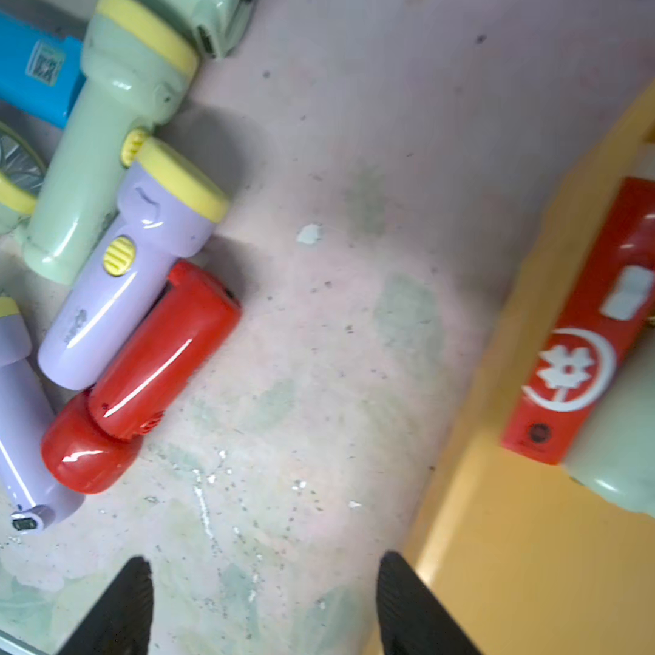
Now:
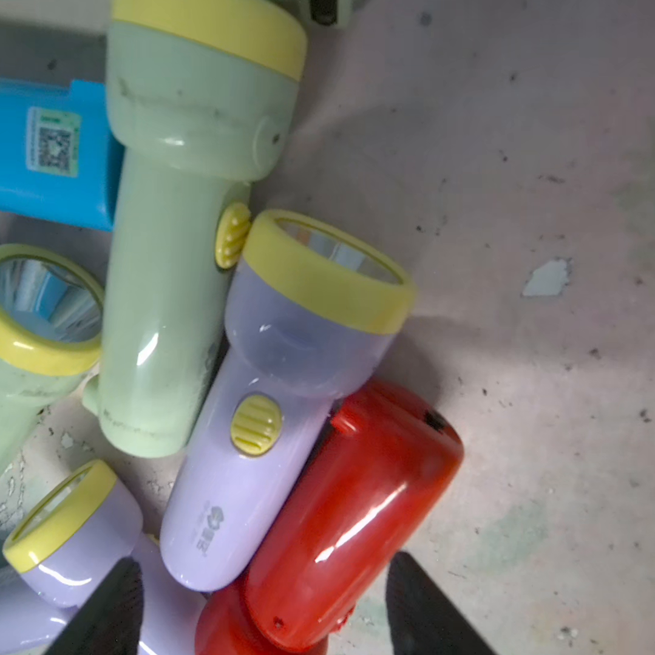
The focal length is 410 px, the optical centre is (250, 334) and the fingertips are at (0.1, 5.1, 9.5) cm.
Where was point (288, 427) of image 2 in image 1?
[140, 264]
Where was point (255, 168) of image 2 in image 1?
[152, 111]
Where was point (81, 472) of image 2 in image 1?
out of view
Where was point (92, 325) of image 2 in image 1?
[34, 188]
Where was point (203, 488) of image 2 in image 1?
[77, 299]
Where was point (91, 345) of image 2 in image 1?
[32, 196]
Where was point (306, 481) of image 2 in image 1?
[147, 318]
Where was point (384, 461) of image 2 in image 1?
[193, 303]
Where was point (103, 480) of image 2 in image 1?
[9, 305]
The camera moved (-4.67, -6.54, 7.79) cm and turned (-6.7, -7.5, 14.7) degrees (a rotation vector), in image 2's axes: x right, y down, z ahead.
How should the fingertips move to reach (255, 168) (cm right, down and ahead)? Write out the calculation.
In image 1: (152, 111)
Lens distortion: small
Corrected for the turn = (152, 111) rotated by (6.7, 7.5, -14.7) degrees = (141, 81)
Disparity in x = 141 - 255 = -114 px
Pixels from centre = 141 - 250 = -109 px
Depth = (focal length * move right - pixels from centre * move ahead) / disparity = (410 * (-4.67) - (-109) * 7.79) / (-114) = (-1914.7 - (-849.11)) / (-114) = -1065.59 / (-114) = 9.3 cm
Right of the camera: about 0.1 cm
Down from the camera: about -3.5 cm
Offset = (right, down, depth) - fingertips = (0.1, -3.5, 9.3) - (0.1, 5.1, 9.5) = (0.0, -8.6, -0.2) cm
Between the fingers? no
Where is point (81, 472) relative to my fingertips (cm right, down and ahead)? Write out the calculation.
In image 1: out of view, so can't triangulate
Depth: about 17.3 cm
Right of the camera: about -7.2 cm
Down from the camera: about 5.4 cm
Offset = (right, down, depth) - fingertips = (-7.2, 5.4, 17.3) - (0.1, 5.1, 9.5) = (-7.3, 0.3, 7.8) cm
Between the fingers? no
